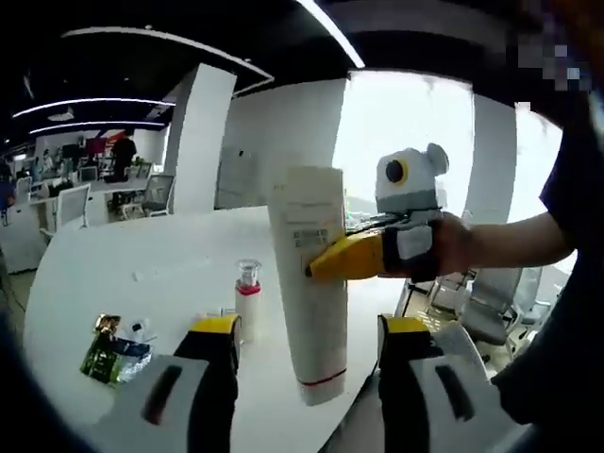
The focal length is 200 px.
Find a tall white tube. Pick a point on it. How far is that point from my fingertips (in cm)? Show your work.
Where the fingertips would meet: pixel (301, 303), depth ~ 12.4 cm
Tall white tube: pixel (309, 283), depth ~ 12.0 cm
Ahead = object depth - fingertip depth = 12.0 - 12.4 = -0.4 cm
Right of the fingertips ~ 0.5 cm
Down from the fingertips ~ -1.5 cm
Distance = sqrt(ahead**2 + right**2 + down**2) = sqrt((-0.4)**2 + 0.5**2 + (-1.5)**2) = 1.6 cm
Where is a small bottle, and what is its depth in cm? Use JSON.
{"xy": [247, 300], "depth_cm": 30.6}
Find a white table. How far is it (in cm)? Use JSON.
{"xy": [142, 255], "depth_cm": 50.8}
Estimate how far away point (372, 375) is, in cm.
28.5
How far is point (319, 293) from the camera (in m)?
0.121
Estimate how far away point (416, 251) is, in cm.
13.3
